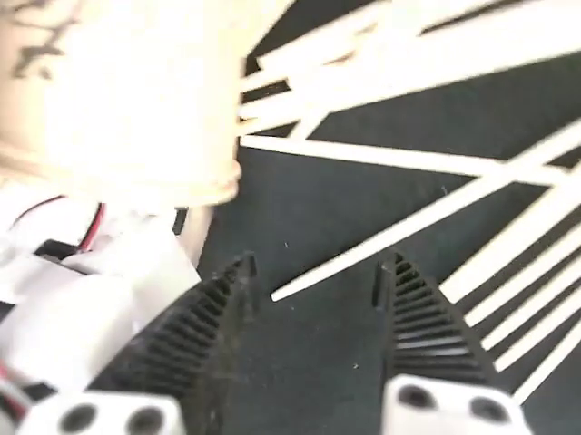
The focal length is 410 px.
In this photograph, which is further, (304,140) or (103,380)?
(304,140)

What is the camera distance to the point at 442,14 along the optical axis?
14.9 centimetres

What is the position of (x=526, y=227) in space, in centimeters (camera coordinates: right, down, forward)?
(11.1, 0.7, 19.0)

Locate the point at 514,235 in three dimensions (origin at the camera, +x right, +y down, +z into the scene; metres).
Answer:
(0.106, 0.011, 0.192)

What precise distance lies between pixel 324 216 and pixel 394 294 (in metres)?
0.080

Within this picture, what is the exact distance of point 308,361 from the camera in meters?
0.226

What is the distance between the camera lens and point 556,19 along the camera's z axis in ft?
0.492

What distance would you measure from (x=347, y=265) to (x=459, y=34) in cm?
10.7

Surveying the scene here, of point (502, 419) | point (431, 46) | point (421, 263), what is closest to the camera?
point (502, 419)

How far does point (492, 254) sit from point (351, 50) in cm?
11.7

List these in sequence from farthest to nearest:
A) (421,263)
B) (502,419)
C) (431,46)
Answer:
(421,263)
(431,46)
(502,419)

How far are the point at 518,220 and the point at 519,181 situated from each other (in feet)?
0.064

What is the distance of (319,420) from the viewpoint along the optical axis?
0.814 feet

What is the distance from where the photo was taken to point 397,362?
0.290 feet

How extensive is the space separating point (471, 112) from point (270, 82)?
0.081 m

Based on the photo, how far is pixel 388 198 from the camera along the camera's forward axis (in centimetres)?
18.1

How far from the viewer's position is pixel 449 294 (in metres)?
0.206

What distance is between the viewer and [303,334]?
0.217m

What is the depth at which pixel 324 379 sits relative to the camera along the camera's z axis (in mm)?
233

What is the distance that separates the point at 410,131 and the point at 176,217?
0.344 feet

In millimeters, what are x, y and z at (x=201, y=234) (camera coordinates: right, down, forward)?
(-37, 10, 184)

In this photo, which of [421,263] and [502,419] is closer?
[502,419]

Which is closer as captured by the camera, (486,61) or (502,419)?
(502,419)
